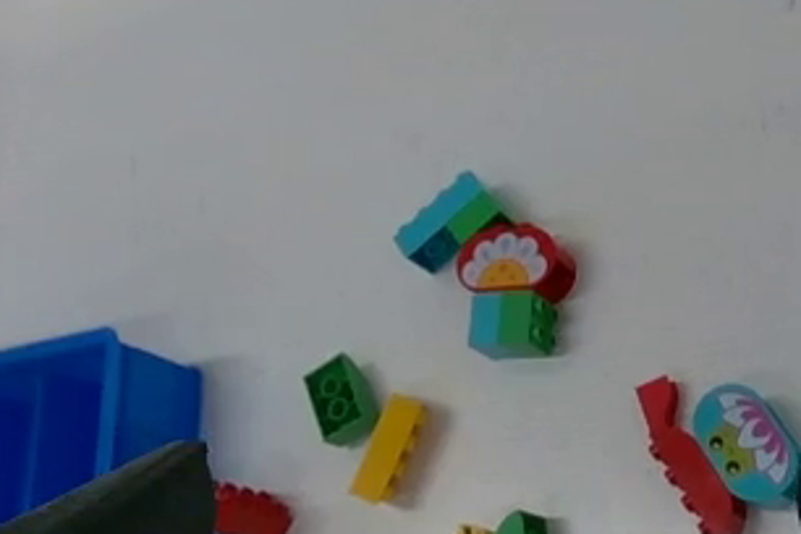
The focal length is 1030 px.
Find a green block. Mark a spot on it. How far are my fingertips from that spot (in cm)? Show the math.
Where the fingertips would meet: at (500, 473), depth ≈ 14.9 cm
Green block: at (341, 393), depth ≈ 62.7 cm
Forward = object depth - fingertip depth = 62.7 - 14.9 = 47.8 cm
Right of the fingertips ≈ -11.6 cm
Down from the fingertips ≈ 1.3 cm
Total distance = √(forward² + right² + down²) = √(47.8² + (-11.6)² + 1.3²) = 49.2 cm
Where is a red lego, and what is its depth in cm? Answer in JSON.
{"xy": [247, 516], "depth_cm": 61.0}
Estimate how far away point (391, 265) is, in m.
0.665
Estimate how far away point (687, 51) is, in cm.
61.7
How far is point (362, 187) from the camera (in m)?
0.693
